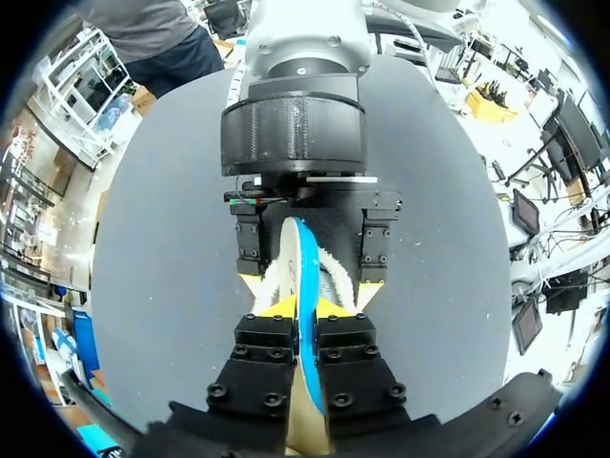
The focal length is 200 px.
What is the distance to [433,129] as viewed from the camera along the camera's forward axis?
9.01 inches

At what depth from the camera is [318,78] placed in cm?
9.4

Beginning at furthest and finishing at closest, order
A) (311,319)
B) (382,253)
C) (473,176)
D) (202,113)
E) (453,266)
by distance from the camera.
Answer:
(202,113) → (473,176) → (453,266) → (382,253) → (311,319)

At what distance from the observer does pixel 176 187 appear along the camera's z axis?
0.236 metres

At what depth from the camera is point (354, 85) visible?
9.3 centimetres

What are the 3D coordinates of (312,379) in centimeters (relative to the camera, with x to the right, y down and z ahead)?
(0.3, 7.8, 7.9)

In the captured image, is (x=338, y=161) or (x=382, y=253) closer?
(x=338, y=161)

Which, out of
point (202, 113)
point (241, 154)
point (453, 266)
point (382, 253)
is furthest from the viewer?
point (202, 113)

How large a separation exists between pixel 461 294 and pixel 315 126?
0.711 ft

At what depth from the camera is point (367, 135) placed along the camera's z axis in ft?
0.754

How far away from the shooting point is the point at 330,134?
63 mm

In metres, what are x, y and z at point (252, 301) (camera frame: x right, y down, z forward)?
(-0.053, 0.074, 0.179)

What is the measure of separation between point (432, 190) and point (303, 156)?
20.0 centimetres

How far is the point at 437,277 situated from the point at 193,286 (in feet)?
0.844

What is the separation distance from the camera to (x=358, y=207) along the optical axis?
0.127 m

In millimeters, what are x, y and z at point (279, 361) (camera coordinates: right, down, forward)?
(-10, 52, 63)

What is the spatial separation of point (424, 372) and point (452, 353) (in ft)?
0.122

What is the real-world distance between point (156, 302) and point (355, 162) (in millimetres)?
263

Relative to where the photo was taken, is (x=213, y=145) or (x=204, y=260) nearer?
(x=204, y=260)

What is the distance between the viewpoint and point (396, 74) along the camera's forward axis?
282 mm

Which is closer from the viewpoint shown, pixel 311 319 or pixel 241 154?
pixel 241 154

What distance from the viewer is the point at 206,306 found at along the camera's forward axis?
0.180m

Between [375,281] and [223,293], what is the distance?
14.5 cm
